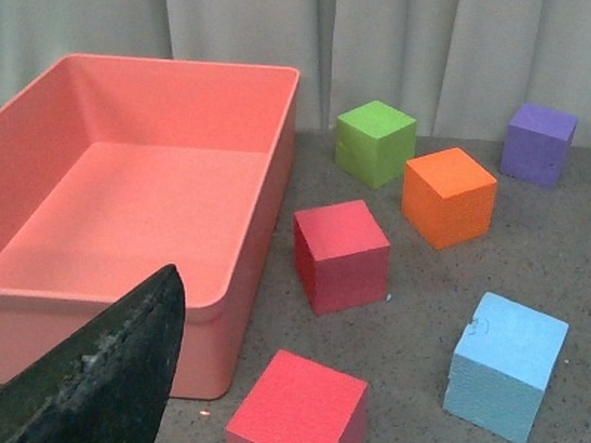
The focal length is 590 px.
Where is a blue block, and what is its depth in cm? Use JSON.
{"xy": [510, 345], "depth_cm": 37.1}
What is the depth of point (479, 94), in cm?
67.5
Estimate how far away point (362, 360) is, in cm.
42.9
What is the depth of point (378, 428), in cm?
38.4
